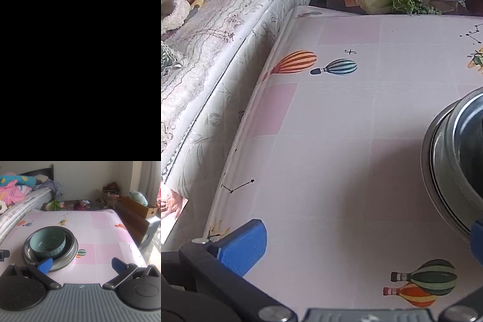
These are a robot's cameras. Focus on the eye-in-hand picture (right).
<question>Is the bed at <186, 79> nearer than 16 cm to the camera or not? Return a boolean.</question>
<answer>false</answer>
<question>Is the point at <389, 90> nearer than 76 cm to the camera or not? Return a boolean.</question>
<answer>true</answer>
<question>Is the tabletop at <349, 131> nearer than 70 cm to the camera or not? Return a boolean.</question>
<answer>true</answer>
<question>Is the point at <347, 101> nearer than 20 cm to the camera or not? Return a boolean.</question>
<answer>false</answer>
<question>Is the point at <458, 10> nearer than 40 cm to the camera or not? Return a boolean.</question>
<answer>false</answer>
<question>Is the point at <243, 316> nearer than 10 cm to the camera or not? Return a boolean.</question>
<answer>true</answer>
